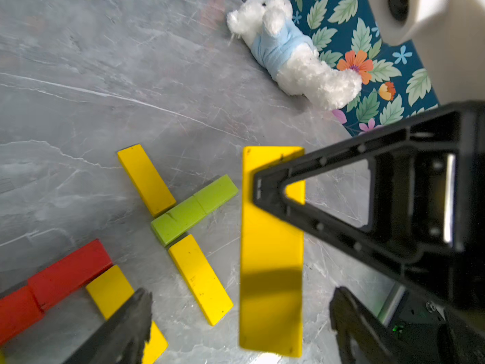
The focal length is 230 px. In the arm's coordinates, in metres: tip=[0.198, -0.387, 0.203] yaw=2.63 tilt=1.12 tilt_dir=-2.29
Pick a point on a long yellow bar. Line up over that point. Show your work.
Long yellow bar: at (270, 245)
Going straight down, the gripper lands at: (233, 302)
Error right in the picture ≈ 0.009 m
Error up in the picture ≈ 0.020 m
Picture right, in the arm's axes = (cos(yaw), sin(yaw)) = (cos(2.63), sin(2.63)) = (-0.872, 0.490)
Picture up, in the arm's axes = (-sin(yaw), cos(yaw)) = (-0.490, -0.872)
Move = error right · picture right + error up · picture up = 0.009 · (-0.872, 0.490) + 0.020 · (-0.490, -0.872) = (-0.018, -0.013) m
New position = tip + move = (0.198, -0.387) + (-0.018, -0.013) = (0.180, -0.400) m
Length of the move = √((-0.018)² + (-0.013)²) = 0.022 m
Lined up already (within 0.02 m)? 0.022 ≥ 0.02, so no
